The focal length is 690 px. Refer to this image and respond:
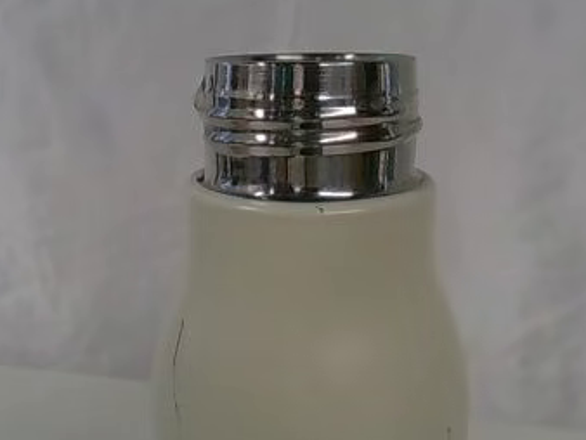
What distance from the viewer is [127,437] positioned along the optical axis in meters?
0.419

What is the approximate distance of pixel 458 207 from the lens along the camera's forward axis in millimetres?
494

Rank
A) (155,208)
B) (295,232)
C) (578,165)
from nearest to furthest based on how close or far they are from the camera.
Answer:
(295,232)
(578,165)
(155,208)

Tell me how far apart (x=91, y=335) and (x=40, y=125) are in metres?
0.177

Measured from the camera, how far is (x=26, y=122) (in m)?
0.543

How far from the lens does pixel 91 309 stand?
0.568m

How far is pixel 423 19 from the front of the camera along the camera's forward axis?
474 mm

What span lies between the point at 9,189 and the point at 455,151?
13.90 inches

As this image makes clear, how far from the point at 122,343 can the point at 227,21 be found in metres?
0.273

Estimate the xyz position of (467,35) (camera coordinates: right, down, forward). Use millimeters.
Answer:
(116, -122, 472)

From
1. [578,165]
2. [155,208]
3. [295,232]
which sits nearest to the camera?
[295,232]

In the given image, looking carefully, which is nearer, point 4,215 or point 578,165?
point 578,165

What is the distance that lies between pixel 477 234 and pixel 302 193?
1.305 ft

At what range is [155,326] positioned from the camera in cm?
56.0

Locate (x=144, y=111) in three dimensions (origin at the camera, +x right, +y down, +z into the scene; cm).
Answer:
(-11.2, -8.1, 52.2)

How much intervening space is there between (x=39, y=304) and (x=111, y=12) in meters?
0.247

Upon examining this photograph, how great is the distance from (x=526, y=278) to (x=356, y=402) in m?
0.406

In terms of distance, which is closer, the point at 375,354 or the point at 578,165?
the point at 375,354

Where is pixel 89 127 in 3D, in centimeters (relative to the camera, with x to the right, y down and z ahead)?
(-15.7, -7.1, 53.3)

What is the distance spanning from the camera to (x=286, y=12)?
0.489 metres

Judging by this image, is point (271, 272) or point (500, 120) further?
point (500, 120)

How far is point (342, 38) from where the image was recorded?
48.5 cm

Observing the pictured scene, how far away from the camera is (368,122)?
0.120 m
